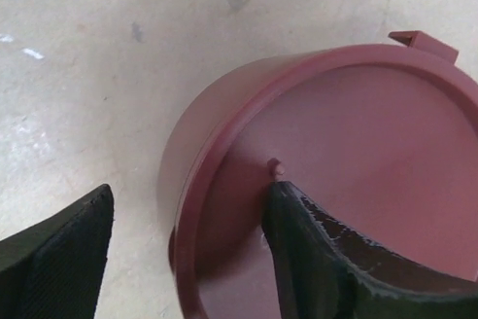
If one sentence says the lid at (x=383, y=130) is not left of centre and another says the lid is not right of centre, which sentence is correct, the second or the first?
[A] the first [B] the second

[A] the first

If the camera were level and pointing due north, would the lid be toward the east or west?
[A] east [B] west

[A] east

